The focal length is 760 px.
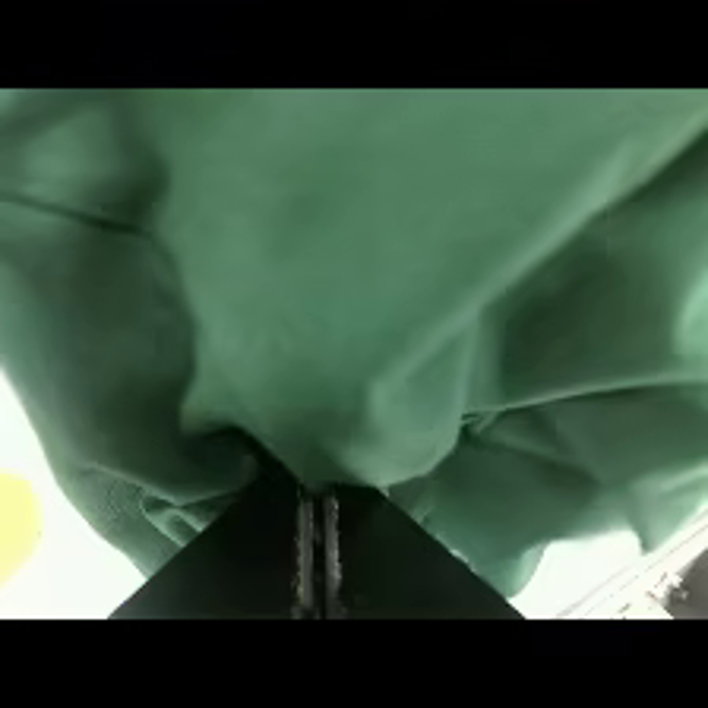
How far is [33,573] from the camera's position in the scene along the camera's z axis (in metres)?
0.177

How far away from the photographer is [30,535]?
17.2cm

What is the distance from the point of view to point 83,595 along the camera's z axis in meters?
0.190

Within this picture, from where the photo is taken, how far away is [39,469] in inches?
6.52

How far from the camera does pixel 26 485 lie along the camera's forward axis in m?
0.166

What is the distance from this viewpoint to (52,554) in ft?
0.587
